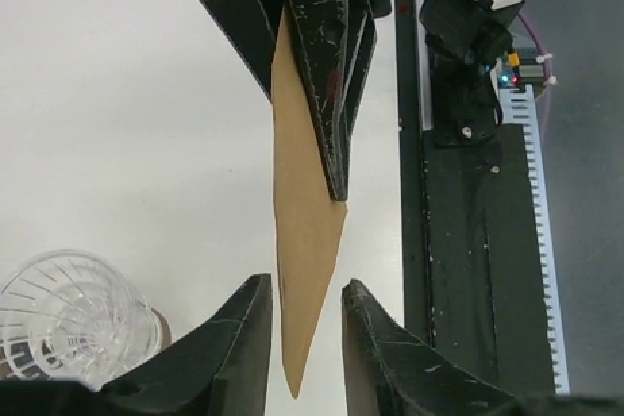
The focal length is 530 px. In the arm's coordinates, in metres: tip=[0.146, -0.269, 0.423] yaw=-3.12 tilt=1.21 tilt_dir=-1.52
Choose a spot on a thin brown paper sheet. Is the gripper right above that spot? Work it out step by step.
Thin brown paper sheet: pixel (309, 220)
Spot straight below the gripper: (315, 318)
Gap right in the picture ≈ -0.001 m
Gap up in the picture ≈ 0.035 m
Picture right, in the arm's axes = (cos(yaw), sin(yaw)) = (cos(-3.12), sin(-3.12)) = (-1.000, -0.022)
Picture up, in the arm's axes = (-sin(yaw), cos(yaw)) = (0.022, -1.000)
Move = gap right · picture right + gap up · picture up = -0.001 · (-1.000, -0.022) + 0.035 · (0.022, -1.000) = (0.002, -0.035) m
New position = tip + move = (0.146, -0.269) + (0.002, -0.035) = (0.148, -0.304) m
Length of the move = √(0.002² + (-0.035)²) = 0.035 m
Lined up (within 0.02 m)? 0.035 ≥ 0.02, so no
